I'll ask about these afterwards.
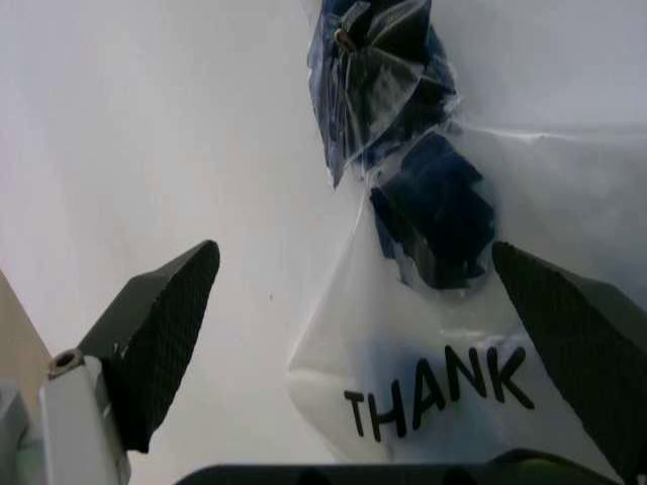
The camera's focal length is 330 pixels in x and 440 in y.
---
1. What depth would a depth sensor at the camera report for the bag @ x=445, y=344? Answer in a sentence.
The bag @ x=445, y=344 is at a depth of 14.6 cm.
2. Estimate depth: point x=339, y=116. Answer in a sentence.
The estimated depth of point x=339, y=116 from the camera is 13.0 cm.
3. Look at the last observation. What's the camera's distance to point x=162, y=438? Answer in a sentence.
Point x=162, y=438 appears at a camera distance of 45.6 cm.
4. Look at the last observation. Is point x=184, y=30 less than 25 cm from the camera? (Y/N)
Y
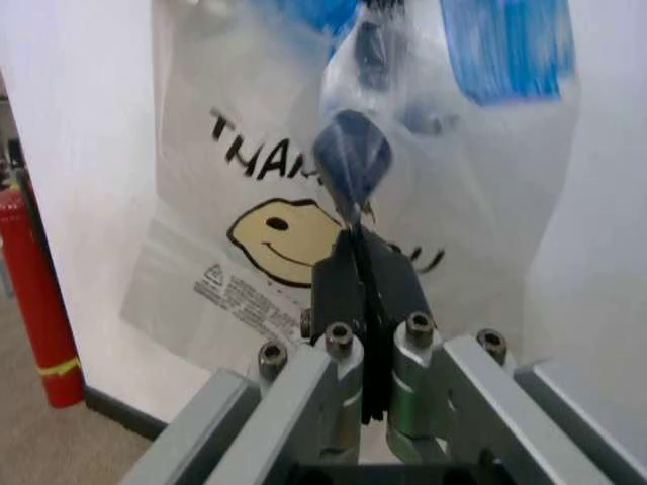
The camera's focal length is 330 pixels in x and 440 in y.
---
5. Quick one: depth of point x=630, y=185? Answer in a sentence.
Point x=630, y=185 lies at roughly 28.0 cm from the camera.
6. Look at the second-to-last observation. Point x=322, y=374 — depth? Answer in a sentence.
The z-distance from the camera to point x=322, y=374 is 20.6 cm.
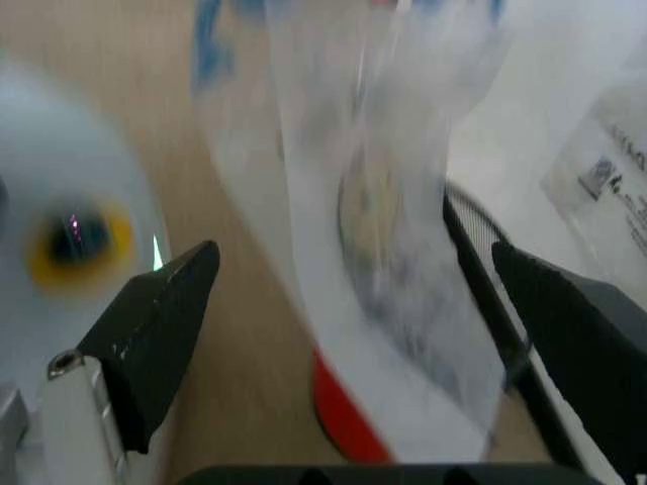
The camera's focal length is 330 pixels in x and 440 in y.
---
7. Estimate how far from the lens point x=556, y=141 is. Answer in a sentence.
Point x=556, y=141 has a depth from the camera of 53.5 cm.
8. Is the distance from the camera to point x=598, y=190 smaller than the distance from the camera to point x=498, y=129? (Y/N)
Y
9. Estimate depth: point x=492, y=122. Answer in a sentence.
The range from the camera to point x=492, y=122 is 65.8 cm.
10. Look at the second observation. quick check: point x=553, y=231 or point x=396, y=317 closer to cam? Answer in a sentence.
Between point x=553, y=231 and point x=396, y=317, the one more in the foreground is point x=396, y=317.
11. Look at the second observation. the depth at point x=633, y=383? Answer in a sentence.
From where the picture was taken, point x=633, y=383 is about 31.1 cm away.
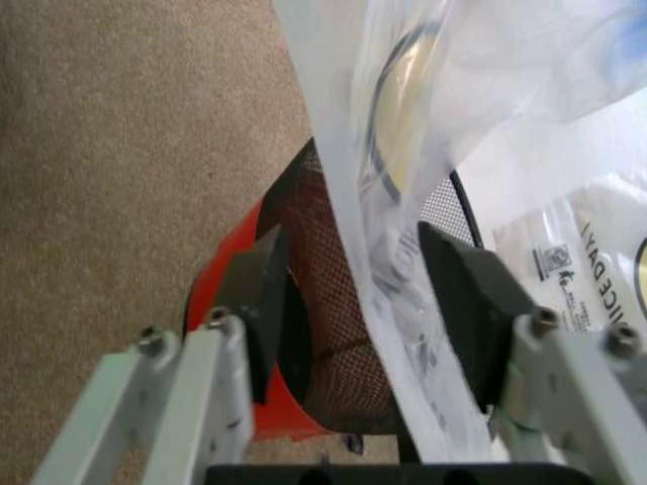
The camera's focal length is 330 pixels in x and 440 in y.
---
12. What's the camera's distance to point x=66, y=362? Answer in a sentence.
The camera is separated from point x=66, y=362 by 29.2 cm.
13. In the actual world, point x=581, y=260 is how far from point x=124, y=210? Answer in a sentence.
The straight-line distance between point x=581, y=260 and point x=124, y=210 is 57.6 cm.
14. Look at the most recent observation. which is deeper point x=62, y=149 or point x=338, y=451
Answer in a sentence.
Of the two, point x=62, y=149 and point x=338, y=451, the farther is point x=338, y=451.
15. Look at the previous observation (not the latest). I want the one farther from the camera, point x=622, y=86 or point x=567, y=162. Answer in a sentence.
From the camera's viewpoint, the farther of point x=622, y=86 and point x=567, y=162 is point x=567, y=162.
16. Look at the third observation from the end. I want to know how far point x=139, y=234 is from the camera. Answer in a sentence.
Point x=139, y=234 lies at roughly 59.5 cm from the camera.
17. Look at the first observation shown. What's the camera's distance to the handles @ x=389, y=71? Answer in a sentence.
The handles @ x=389, y=71 sit 11.4 cm from the camera.
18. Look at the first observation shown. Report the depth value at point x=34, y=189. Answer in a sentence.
Point x=34, y=189 appears at a camera distance of 43.7 cm.
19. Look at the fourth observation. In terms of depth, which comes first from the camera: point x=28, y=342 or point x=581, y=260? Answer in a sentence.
Between point x=581, y=260 and point x=28, y=342, the nearer to the camera turns out to be point x=28, y=342.
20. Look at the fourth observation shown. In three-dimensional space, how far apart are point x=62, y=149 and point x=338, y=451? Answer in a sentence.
The estimated distance from point x=338, y=451 to point x=62, y=149 is 43.6 cm.
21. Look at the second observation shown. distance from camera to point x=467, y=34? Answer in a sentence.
The depth of point x=467, y=34 is 30.4 cm.
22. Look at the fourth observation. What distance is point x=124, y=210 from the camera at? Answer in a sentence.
The depth of point x=124, y=210 is 35.5 cm.
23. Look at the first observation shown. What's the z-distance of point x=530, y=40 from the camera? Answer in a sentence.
The distance between the lens and point x=530, y=40 is 10.9 cm.
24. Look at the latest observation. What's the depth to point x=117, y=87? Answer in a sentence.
Seen from the camera, point x=117, y=87 lies at a depth of 38.5 cm.
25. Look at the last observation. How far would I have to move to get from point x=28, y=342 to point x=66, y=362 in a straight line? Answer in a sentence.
A string stretched from point x=28, y=342 to point x=66, y=362 would measure 3.1 cm.
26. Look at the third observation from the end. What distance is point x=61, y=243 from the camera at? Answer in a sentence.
The depth of point x=61, y=243 is 74.0 cm.
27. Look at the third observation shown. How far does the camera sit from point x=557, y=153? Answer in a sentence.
Point x=557, y=153 lies at roughly 53.3 cm from the camera.
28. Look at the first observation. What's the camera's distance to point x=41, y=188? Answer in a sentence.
The distance between the camera and point x=41, y=188 comes out to 42.2 cm.
